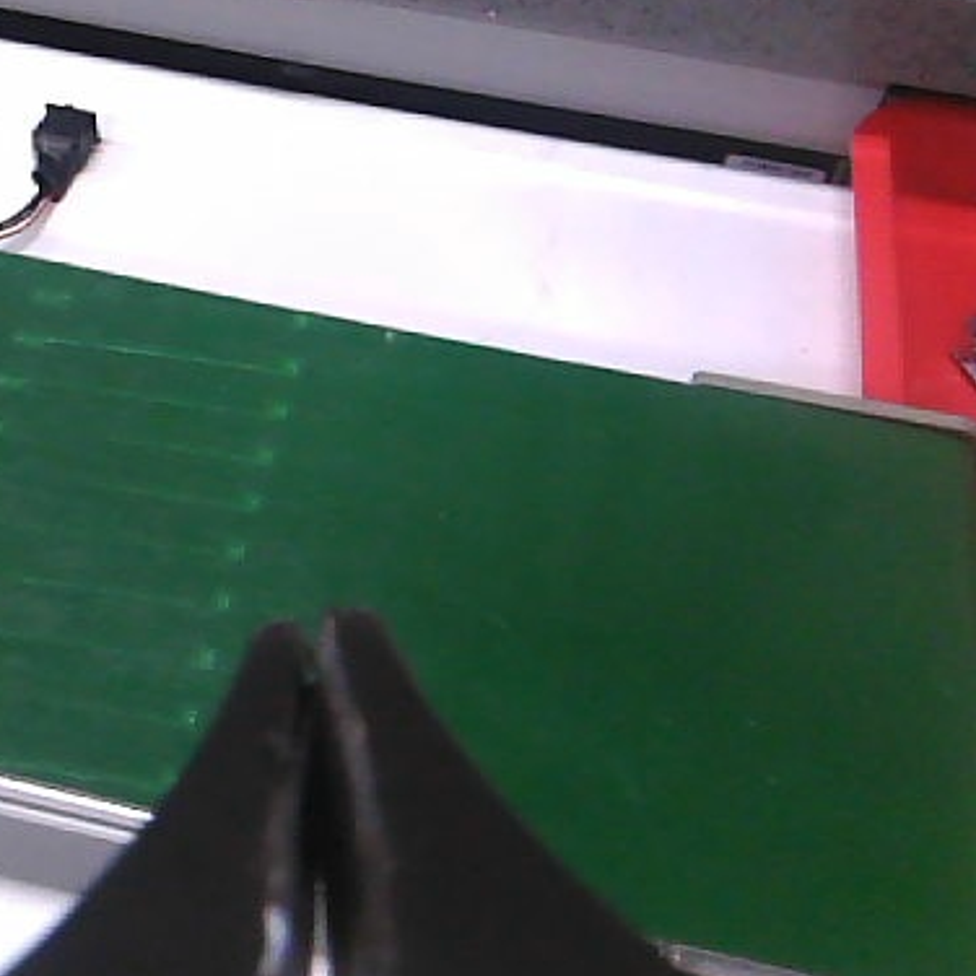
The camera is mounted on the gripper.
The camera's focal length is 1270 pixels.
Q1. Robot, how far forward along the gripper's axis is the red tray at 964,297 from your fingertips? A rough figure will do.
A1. 14 inches.

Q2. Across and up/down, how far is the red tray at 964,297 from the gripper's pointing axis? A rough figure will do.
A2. Right by 9 inches, down by 3 inches.

